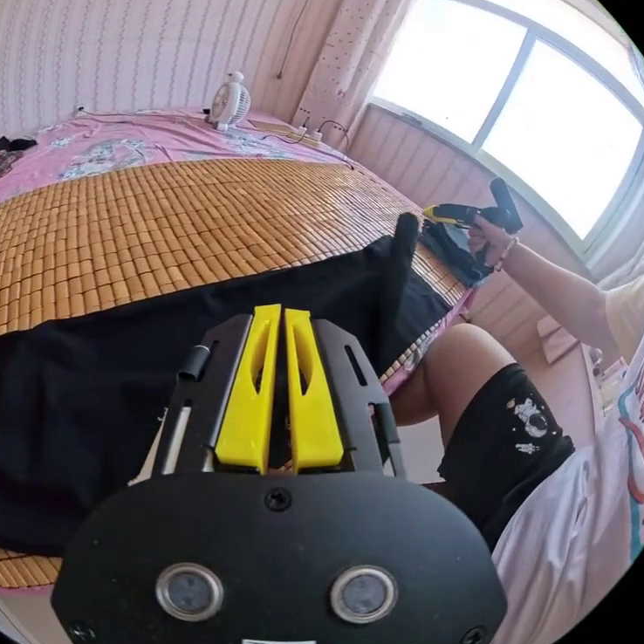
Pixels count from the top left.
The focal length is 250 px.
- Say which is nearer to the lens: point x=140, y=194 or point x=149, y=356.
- Point x=149, y=356
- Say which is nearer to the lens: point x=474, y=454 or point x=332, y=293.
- Point x=474, y=454
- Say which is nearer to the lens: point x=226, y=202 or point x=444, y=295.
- Point x=226, y=202
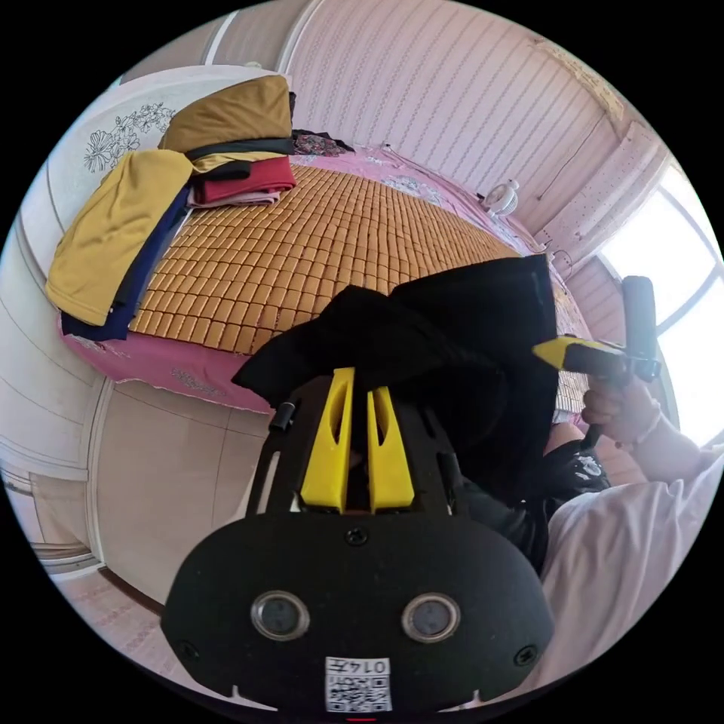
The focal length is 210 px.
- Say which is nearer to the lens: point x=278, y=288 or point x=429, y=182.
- Point x=278, y=288
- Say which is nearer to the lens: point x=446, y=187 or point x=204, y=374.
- Point x=204, y=374
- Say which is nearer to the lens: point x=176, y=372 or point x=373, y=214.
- Point x=176, y=372
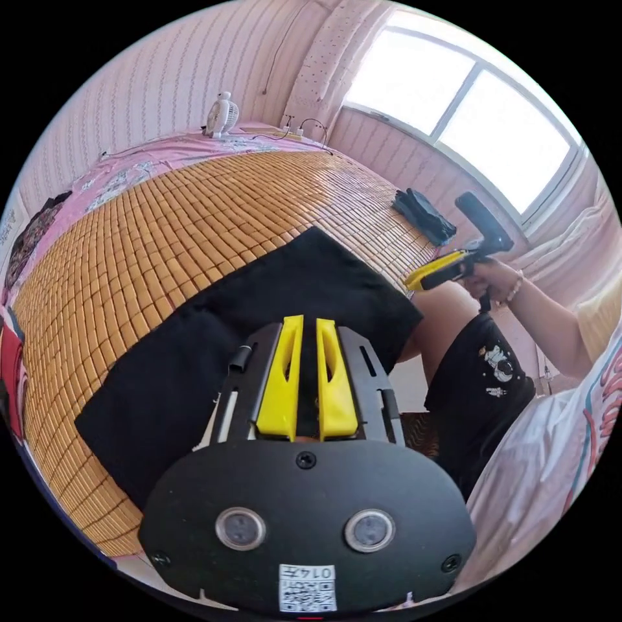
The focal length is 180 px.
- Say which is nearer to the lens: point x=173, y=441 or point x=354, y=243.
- Point x=173, y=441
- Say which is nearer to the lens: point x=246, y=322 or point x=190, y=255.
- Point x=246, y=322
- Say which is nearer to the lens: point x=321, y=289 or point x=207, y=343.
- Point x=207, y=343
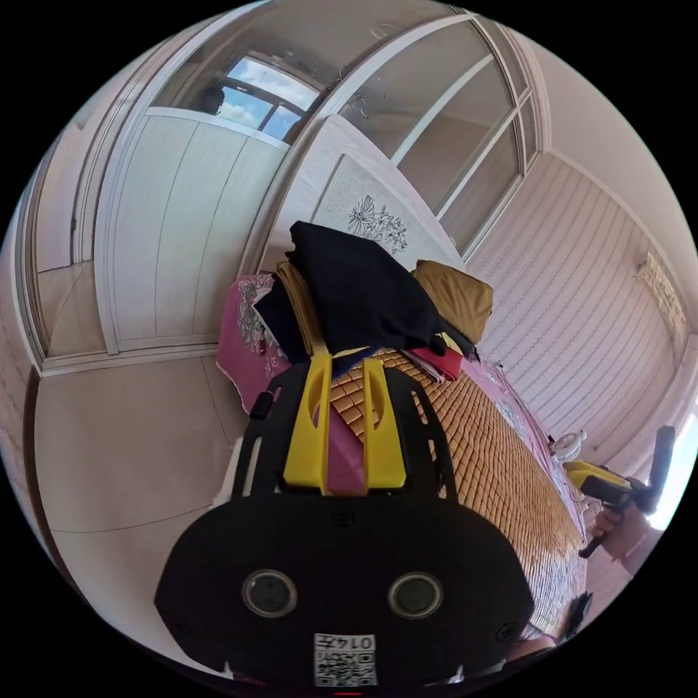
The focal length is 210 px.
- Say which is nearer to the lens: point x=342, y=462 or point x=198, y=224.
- Point x=342, y=462
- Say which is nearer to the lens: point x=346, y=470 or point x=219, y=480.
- Point x=346, y=470
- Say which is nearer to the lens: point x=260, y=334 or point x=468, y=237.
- Point x=260, y=334
